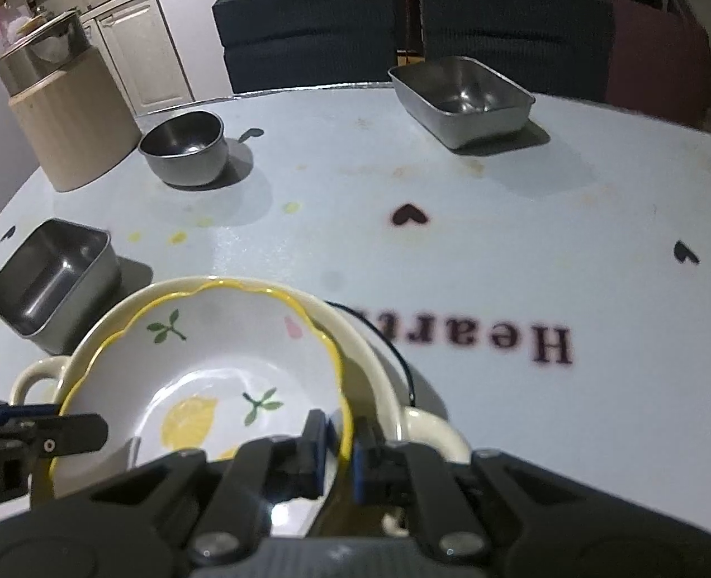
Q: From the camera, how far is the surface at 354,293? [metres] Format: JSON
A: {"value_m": 0.272}
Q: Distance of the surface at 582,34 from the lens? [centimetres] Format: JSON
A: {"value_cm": 61.3}
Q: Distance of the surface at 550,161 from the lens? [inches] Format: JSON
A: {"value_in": 13.6}
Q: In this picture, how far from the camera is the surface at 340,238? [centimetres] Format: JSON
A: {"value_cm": 30.7}
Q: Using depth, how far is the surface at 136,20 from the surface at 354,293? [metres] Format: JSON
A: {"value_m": 2.479}
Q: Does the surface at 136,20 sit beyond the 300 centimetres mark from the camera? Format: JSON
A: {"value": false}
